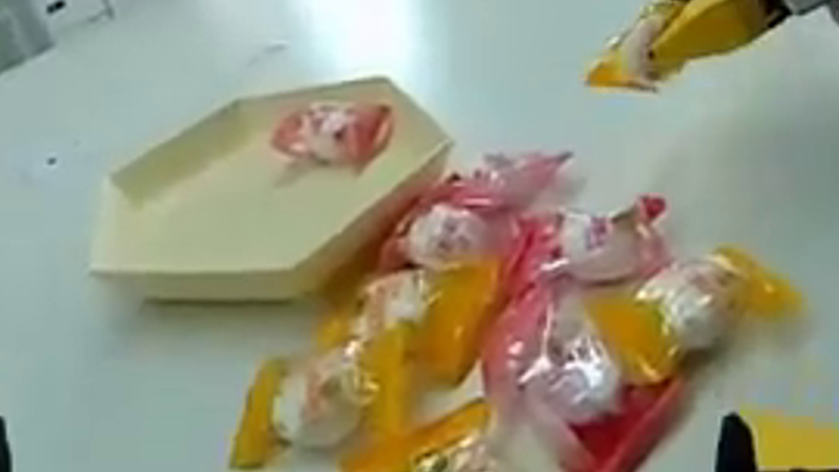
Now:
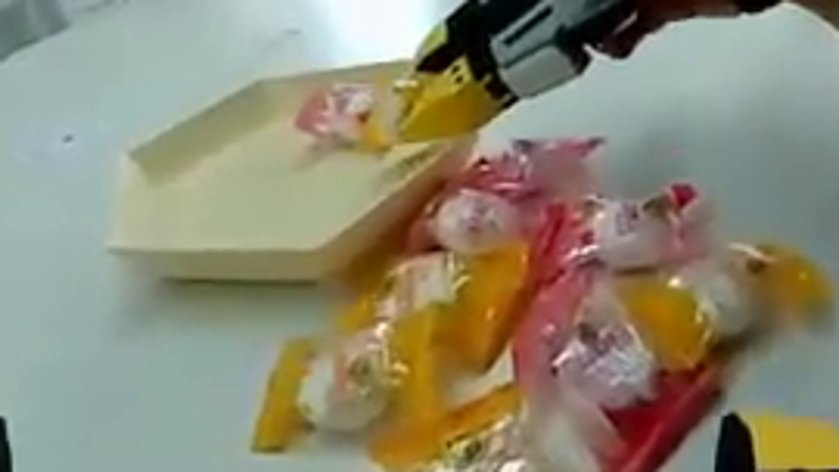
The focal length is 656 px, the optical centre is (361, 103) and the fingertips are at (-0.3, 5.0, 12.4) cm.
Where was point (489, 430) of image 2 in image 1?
[456, 446]
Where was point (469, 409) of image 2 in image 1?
[437, 425]
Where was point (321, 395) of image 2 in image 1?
[295, 414]
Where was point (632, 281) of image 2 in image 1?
[601, 294]
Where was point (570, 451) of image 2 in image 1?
[538, 465]
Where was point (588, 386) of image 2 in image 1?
[555, 401]
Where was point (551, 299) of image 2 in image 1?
[519, 315]
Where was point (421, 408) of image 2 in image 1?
[390, 425]
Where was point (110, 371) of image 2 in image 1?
[95, 390]
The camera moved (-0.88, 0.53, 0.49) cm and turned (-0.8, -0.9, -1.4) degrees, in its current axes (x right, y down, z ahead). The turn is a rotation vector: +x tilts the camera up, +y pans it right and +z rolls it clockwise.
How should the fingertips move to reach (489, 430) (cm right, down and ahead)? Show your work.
Match in image 1: (456, 446)
Lens distortion: too large to triangulate
Depth: about 17.4 cm
Right of the camera: about 3.8 cm
Down from the camera: about 9.7 cm
From the fingertips = (right, down, depth) - fingertips = (3.8, 9.7, 17.4) - (-0.3, 5.0, 12.4) = (4.1, 4.7, 5.0) cm
Between the fingers? no
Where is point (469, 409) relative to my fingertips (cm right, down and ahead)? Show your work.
Match in image 1: (437, 425)
Lens distortion: too large to triangulate
Depth: about 18.6 cm
Right of the camera: about 3.3 cm
Down from the camera: about 9.5 cm
From the fingertips = (right, down, depth) - fingertips = (3.3, 9.5, 18.6) - (-0.3, 5.0, 12.4) = (3.6, 4.5, 6.2) cm
Between the fingers? no
